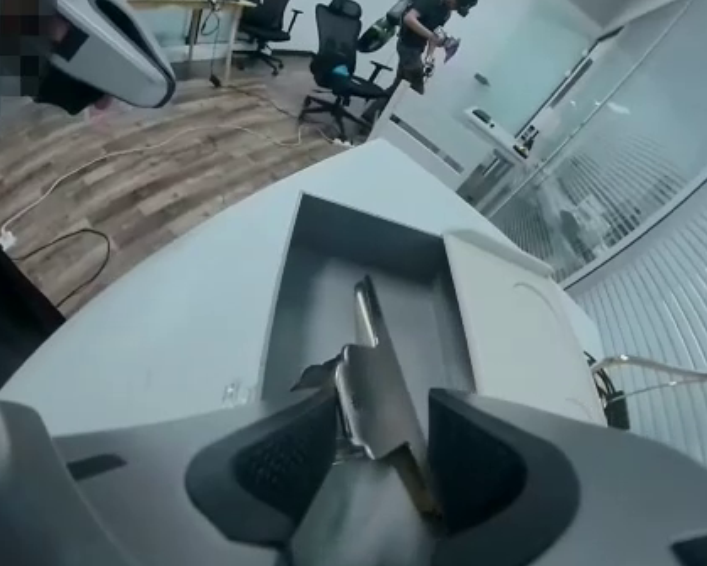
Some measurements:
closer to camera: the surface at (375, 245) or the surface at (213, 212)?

the surface at (375, 245)

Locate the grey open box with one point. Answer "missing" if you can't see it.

(301, 281)

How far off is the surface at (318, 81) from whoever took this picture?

approx. 1830 millimetres

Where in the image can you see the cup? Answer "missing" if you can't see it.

missing

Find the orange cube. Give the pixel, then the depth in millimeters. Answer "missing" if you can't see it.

missing

